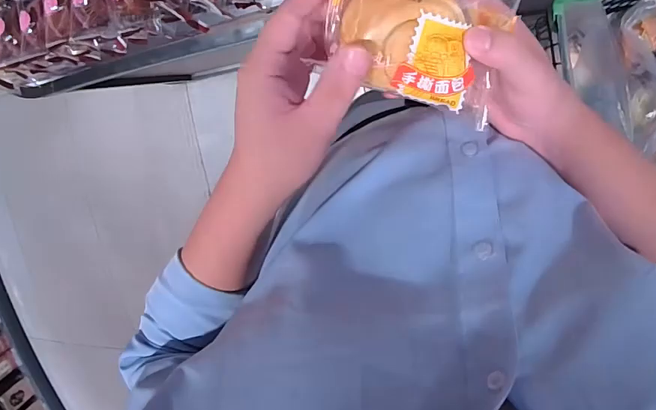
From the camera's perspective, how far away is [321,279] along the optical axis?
28.3 cm

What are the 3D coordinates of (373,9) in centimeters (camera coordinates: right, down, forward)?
(2.5, -11.3, 25.1)

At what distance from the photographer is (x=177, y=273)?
1.186ft

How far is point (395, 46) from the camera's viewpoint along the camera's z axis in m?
0.251

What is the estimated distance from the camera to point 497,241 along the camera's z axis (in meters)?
0.268

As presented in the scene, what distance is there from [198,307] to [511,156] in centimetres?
26.9

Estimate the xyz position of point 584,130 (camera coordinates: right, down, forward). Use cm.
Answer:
(19.0, -5.0, 30.3)

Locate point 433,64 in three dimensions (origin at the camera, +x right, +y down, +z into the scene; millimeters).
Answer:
(60, -81, 253)

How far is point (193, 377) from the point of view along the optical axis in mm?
264

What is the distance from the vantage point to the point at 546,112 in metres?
0.287

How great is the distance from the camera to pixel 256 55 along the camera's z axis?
0.267 meters

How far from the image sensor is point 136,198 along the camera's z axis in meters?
1.811

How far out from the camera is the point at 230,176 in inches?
12.32
